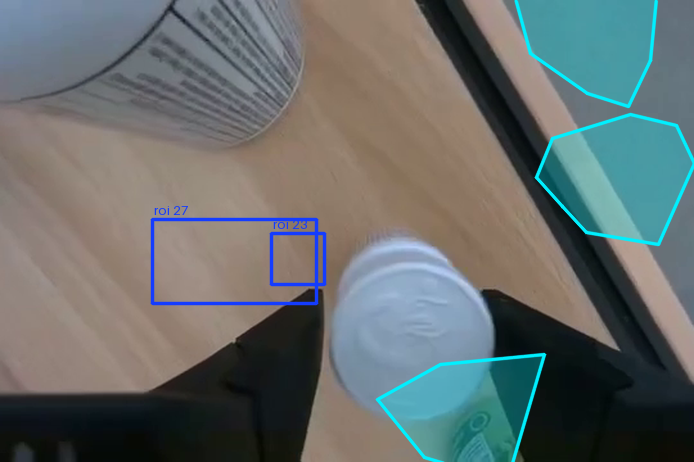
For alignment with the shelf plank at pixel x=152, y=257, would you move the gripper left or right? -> left
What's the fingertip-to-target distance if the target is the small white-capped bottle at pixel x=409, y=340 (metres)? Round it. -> 0.02 meters
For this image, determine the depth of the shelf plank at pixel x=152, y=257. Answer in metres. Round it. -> 0.15 meters
